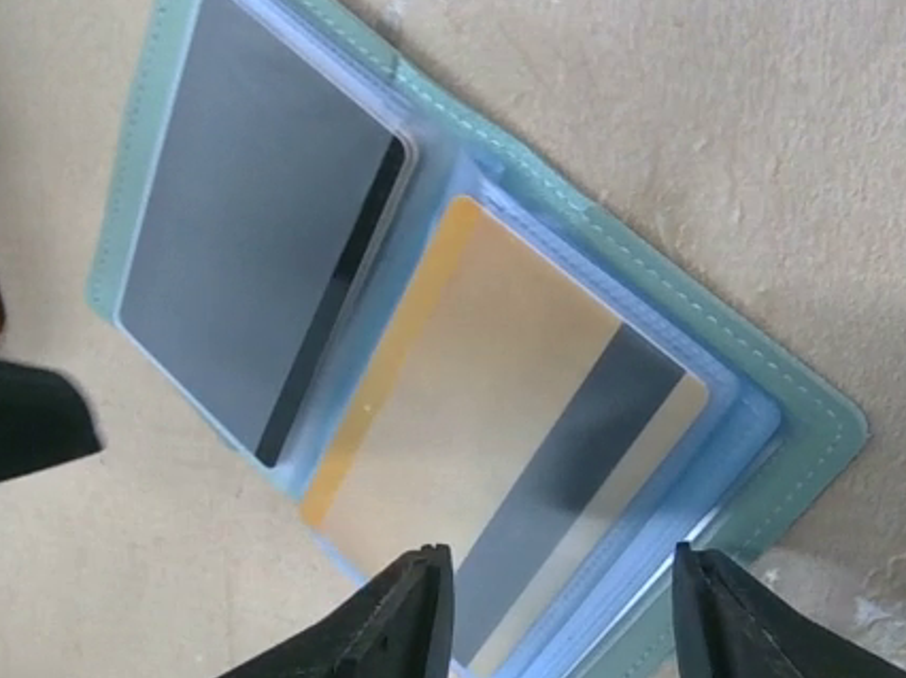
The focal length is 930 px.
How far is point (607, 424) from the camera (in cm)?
16.1
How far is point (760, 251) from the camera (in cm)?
14.6
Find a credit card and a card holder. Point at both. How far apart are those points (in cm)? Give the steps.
Credit card: at (524, 407), depth ≈ 16.8 cm
Card holder: at (726, 430), depth ≈ 15.2 cm
Gap across the image ≈ 3.4 cm
Depth gap = 16.8 − 15.2 = 1.6 cm
Straight-line distance = √(gap across the image² + depth gap²) = √(3.4² + 1.6²) = 3.8 cm
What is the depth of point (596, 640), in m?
0.181
